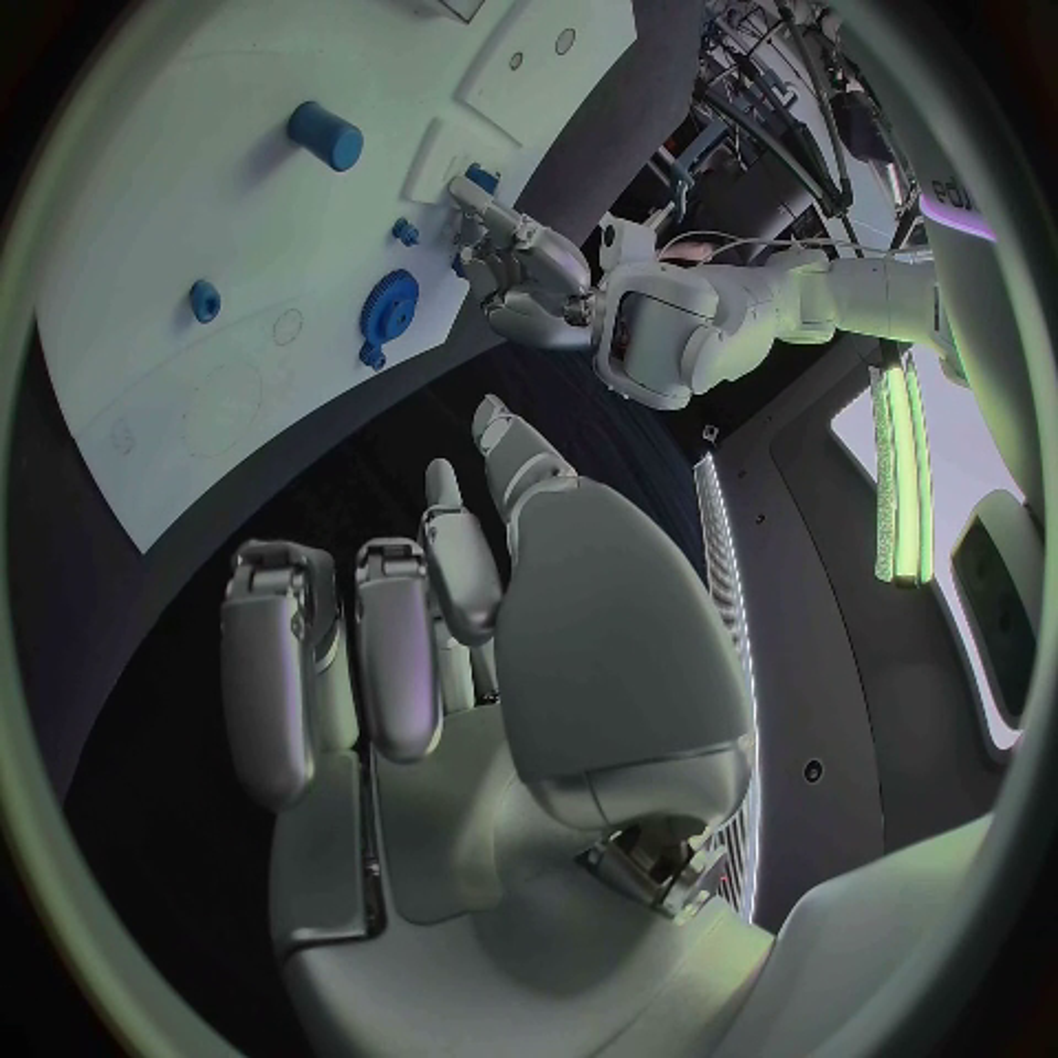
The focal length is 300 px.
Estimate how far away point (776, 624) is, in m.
1.231
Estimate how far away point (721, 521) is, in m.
2.074
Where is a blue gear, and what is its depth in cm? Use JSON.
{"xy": [386, 309], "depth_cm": 20.9}
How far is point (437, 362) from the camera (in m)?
0.428
